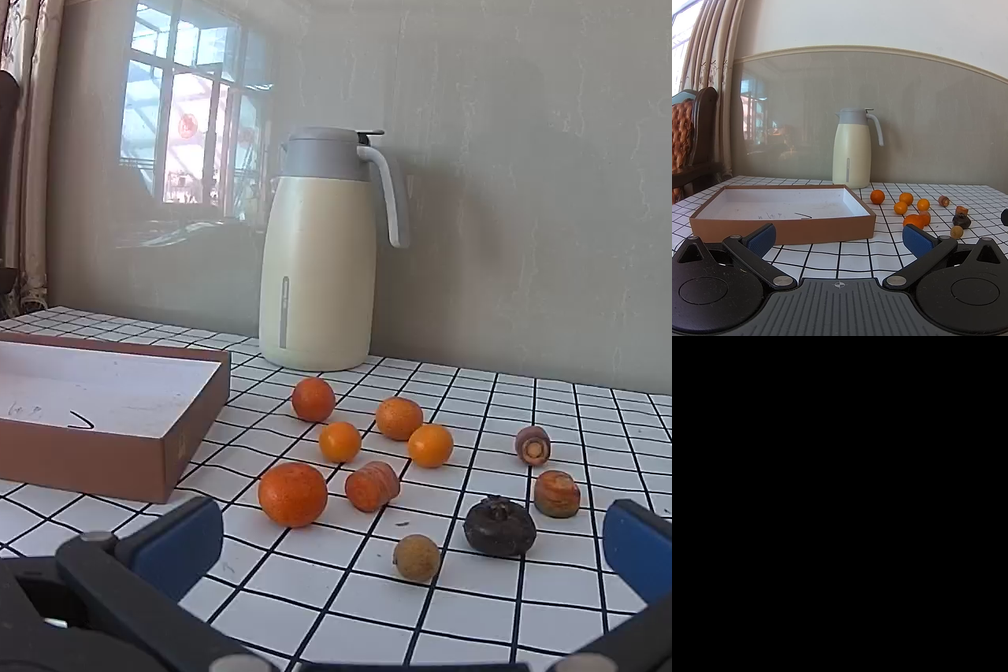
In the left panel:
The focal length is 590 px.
- How much jaw opening does the tan fruit at (415, 557) require?
- roughly 2.6 centimeters
- What's the depth to the box at (35, 451)?
- roughly 33.9 centimeters
- When you look at this picture and think about how far things are from the camera, which would you say is nearer, the jug at (315, 253) or the tan fruit at (415, 557)?
- the tan fruit
- Grasp planning: width of the dark fruit at (499, 525)?
- roughly 4.4 centimeters
- Say the depth of the large orange at (291, 494).
- roughly 33.9 centimeters
